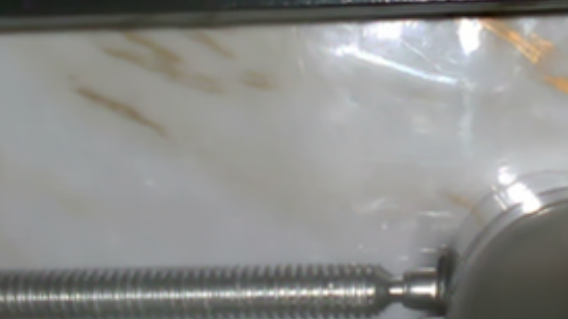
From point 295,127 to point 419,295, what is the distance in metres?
0.062

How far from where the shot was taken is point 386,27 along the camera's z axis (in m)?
0.276

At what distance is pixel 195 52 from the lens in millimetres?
286

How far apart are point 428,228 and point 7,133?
0.128 m

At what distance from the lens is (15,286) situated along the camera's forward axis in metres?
0.281

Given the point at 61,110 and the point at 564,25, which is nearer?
the point at 564,25

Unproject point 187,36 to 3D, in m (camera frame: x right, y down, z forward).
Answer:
(-0.028, -0.037, 0.286)

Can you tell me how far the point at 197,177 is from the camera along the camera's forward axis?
0.944ft

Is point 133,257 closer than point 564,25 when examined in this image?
No

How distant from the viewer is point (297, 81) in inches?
11.08

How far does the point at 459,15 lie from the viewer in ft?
0.891

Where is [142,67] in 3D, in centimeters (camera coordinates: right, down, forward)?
(-4.2, -2.8, 28.9)

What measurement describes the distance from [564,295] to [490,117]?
0.085 metres

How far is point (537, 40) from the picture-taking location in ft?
0.881

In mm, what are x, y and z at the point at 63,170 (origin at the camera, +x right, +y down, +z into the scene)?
(-65, 3, 294)

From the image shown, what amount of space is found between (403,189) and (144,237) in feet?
0.257

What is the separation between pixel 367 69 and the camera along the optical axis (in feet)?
0.911

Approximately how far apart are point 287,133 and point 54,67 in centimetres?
7.2

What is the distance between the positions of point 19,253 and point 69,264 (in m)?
0.015

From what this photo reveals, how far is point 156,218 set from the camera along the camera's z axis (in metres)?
0.290
